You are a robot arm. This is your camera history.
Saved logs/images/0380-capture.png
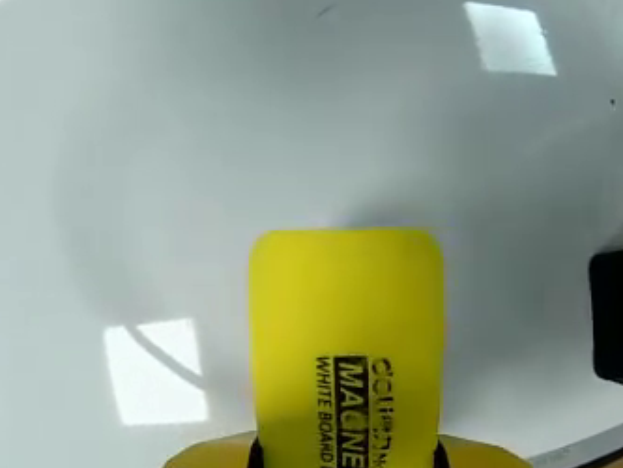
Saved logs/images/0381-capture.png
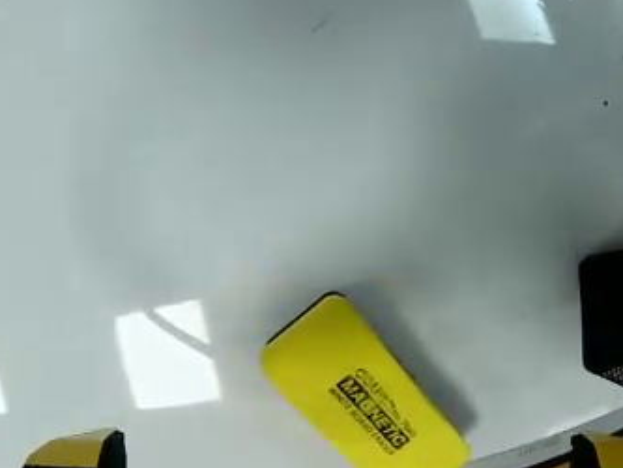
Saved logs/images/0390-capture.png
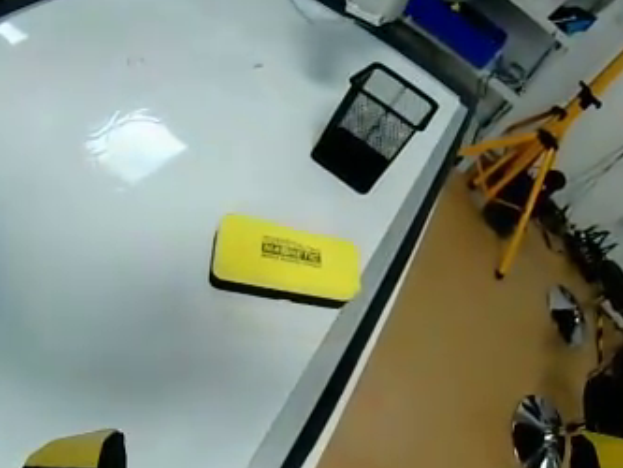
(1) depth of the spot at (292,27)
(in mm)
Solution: Around 567 mm.
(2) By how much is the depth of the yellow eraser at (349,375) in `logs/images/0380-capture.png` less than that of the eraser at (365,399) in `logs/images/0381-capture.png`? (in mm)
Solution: 70 mm.
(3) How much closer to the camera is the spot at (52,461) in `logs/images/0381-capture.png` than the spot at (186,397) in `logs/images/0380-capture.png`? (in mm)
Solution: 98 mm.
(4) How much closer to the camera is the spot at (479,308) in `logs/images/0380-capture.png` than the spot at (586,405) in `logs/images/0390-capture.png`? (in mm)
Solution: 852 mm.
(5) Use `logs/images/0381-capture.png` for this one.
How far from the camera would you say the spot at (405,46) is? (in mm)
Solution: Around 198 mm.
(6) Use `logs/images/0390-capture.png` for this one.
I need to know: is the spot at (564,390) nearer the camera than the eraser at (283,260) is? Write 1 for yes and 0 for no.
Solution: 0
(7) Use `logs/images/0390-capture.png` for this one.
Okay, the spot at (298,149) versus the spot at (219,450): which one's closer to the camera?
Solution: The spot at (219,450).
